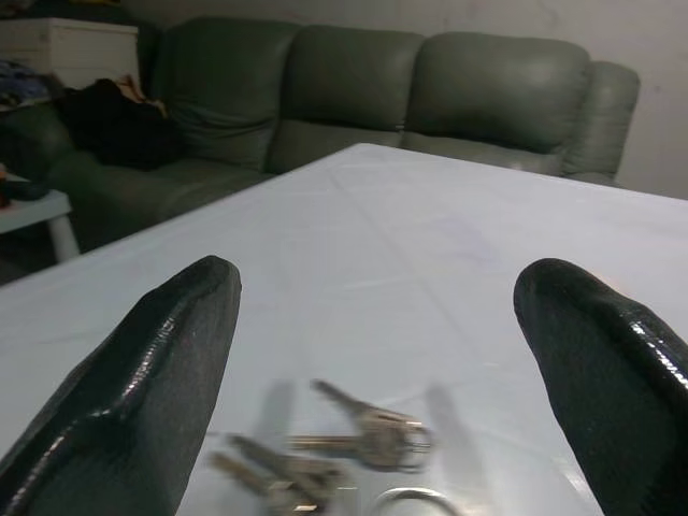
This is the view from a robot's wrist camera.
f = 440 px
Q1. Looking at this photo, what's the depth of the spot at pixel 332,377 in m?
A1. around 0.248 metres

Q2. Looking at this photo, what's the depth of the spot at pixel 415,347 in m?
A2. around 0.283 metres

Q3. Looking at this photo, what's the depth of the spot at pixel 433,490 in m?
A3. around 0.190 metres

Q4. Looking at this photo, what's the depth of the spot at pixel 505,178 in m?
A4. around 0.807 metres

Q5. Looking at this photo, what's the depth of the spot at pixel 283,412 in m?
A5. around 0.222 metres

